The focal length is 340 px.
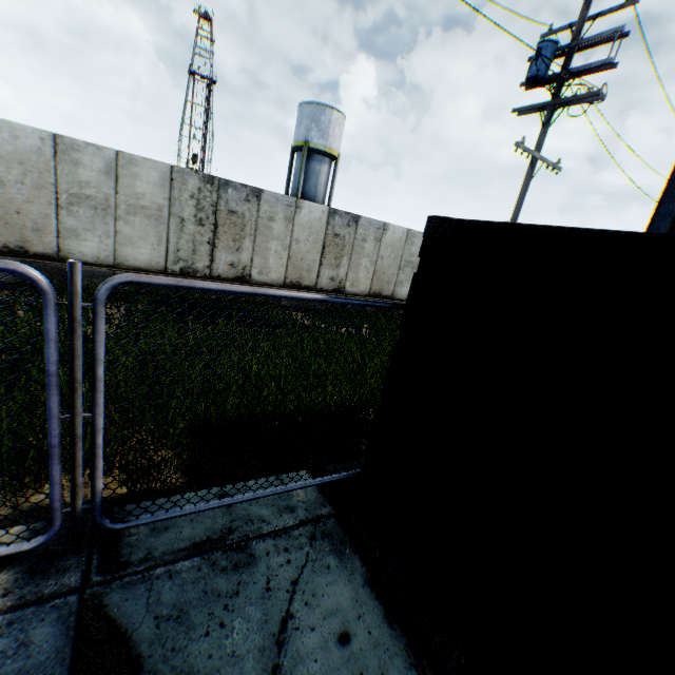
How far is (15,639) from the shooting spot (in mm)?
2029

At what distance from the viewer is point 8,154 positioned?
7523 mm

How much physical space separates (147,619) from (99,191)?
9.60 m

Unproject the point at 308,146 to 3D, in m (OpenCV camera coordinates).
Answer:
(-2.39, -15.77, 27.81)

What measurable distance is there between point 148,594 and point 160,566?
0.21 metres

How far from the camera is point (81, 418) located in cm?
227

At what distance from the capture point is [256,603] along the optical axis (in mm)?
2496

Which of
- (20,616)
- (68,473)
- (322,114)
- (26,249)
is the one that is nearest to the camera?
(20,616)

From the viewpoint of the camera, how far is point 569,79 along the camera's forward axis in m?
8.93

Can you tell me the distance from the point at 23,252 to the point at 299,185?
2343 cm

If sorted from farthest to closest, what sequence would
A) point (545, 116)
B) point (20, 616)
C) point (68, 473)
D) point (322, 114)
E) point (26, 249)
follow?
point (322, 114)
point (545, 116)
point (26, 249)
point (68, 473)
point (20, 616)

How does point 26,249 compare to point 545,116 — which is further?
point 545,116

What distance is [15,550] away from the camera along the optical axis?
7.68 feet

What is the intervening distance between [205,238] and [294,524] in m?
9.01

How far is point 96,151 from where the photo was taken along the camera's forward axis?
8211mm

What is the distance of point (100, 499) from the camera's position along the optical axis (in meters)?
2.52

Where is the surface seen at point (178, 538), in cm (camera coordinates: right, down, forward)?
(-134, 170, 286)

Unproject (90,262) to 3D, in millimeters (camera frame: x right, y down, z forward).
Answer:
(-6515, -1986, 8891)

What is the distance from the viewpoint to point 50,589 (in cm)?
231

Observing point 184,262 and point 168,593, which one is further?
point 184,262

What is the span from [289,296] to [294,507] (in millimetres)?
2184

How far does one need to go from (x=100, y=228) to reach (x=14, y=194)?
1.70 meters

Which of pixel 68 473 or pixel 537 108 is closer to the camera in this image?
pixel 68 473
